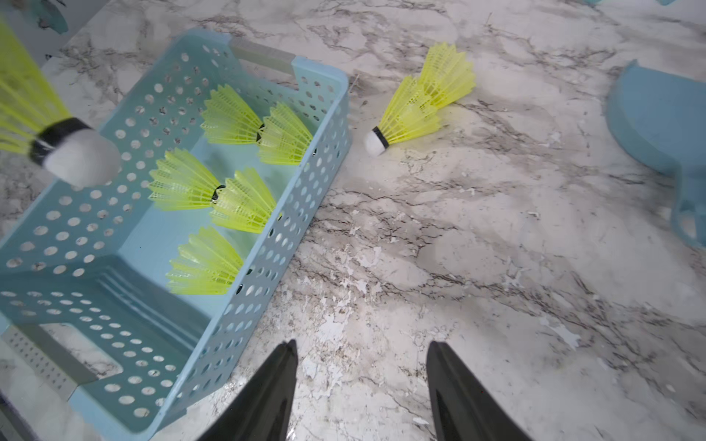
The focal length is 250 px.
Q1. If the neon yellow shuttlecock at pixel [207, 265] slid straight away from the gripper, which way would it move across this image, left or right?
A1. left

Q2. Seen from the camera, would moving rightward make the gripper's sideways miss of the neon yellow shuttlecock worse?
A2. yes

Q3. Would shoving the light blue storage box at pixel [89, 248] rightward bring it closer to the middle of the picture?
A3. yes

